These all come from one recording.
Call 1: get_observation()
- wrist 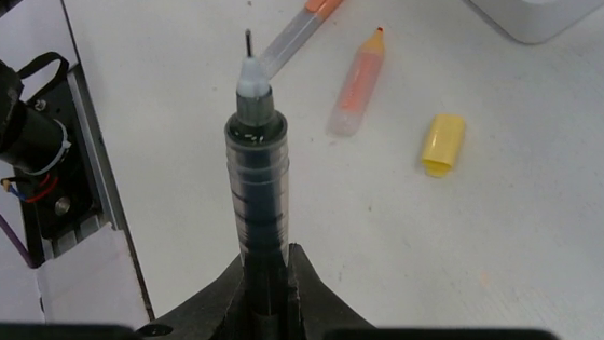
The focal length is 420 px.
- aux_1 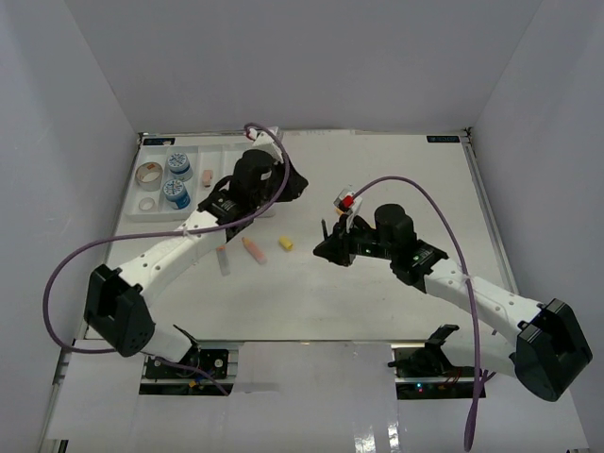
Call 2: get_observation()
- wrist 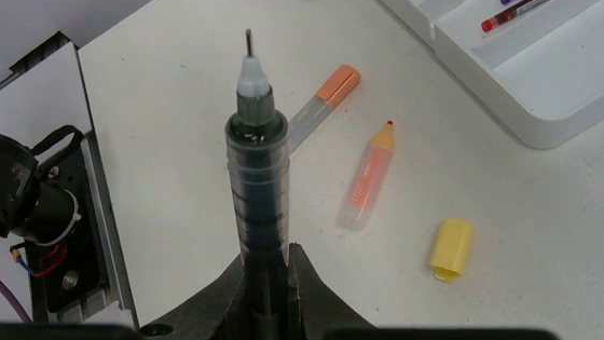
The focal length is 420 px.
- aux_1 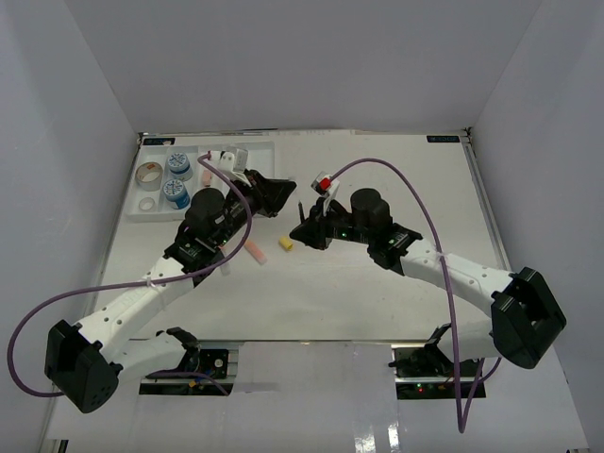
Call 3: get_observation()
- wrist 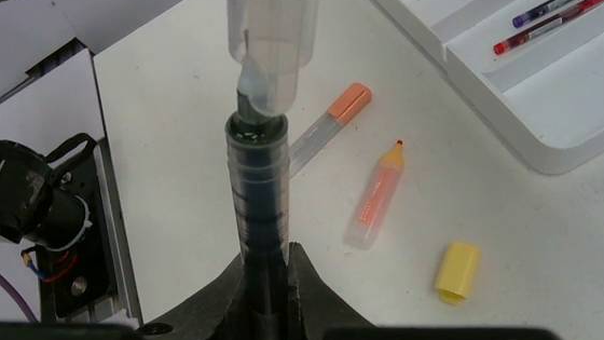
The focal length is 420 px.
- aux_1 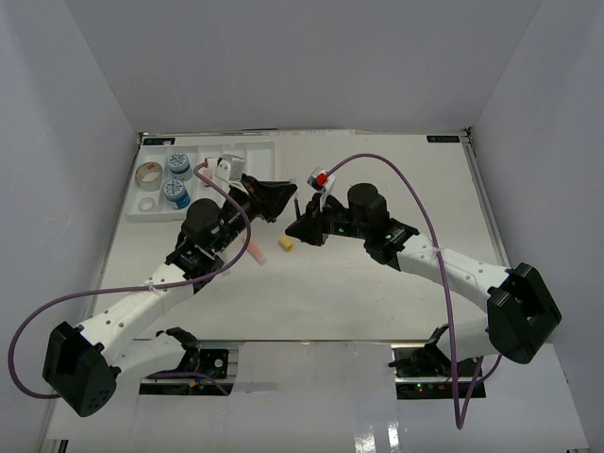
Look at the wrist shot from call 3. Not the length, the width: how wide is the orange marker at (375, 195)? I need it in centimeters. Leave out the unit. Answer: 2.4
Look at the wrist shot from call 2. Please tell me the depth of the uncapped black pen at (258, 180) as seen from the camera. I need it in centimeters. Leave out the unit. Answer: 6.9
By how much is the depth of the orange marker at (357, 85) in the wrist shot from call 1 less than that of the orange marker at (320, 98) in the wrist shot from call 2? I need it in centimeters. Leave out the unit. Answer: 5.3
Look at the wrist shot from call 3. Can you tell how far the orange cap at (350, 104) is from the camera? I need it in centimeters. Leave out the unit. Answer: 40.1
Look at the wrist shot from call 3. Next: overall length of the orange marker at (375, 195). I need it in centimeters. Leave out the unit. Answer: 10.4
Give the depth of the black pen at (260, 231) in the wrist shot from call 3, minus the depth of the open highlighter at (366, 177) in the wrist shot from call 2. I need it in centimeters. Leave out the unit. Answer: -27.4
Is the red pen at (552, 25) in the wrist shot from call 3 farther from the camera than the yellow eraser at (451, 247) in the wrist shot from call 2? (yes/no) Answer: yes
